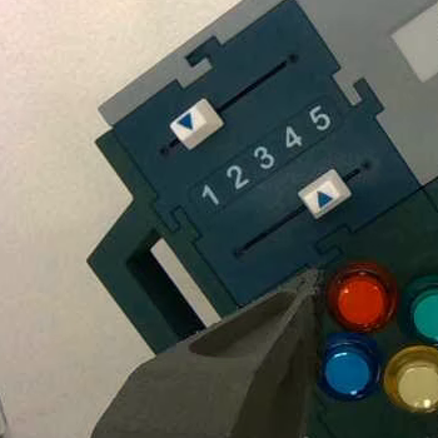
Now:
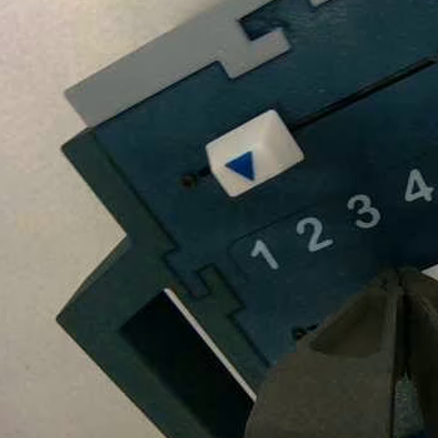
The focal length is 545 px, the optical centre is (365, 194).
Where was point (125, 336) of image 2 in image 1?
[130, 267]
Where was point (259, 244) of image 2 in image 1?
[206, 188]
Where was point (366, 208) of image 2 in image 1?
[265, 155]
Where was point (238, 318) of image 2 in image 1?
[198, 244]
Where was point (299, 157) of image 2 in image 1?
[221, 123]
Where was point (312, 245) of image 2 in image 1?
[237, 185]
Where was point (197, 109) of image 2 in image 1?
[166, 107]
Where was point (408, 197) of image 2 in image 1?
[288, 144]
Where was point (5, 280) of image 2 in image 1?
[54, 314]
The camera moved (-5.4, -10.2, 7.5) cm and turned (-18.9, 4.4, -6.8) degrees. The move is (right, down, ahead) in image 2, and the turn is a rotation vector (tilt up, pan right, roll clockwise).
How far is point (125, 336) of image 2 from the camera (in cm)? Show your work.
Match in image 1: (130, 267)
Lens distortion: small
Corrected for the turn = (130, 267) rotated by (18.9, -4.4, 6.8) degrees = (77, 52)
Disparity in y = 52 - 336 = -284 px
Pixels from centre = 52 - 194 = -142 px
Depth = (focal length · move down - pixels from centre · move ahead) / disparity = (545 · (-10.2) - (-142) · 7.5) / (-284) = (-5559 - (-1065)) / (-284) = -4494 / (-284) = 15.8 cm
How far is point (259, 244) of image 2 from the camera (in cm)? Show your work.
Match in image 1: (206, 188)
Lens distortion: small
Corrected for the turn = (206, 188) rotated by (18.9, -4.4, 6.8) degrees = (160, -26)
Disparity in y = -26 - 244 = -270 px
Pixels from centre = -26 - 194 = -220 px
Depth = (focal length · move down - pixels from centre · move ahead) / disparity = (545 · (-10.2) - (-220) · 7.5) / (-270) = (-5559 - (-1650)) / (-270) = -3909 / (-270) = 14.5 cm
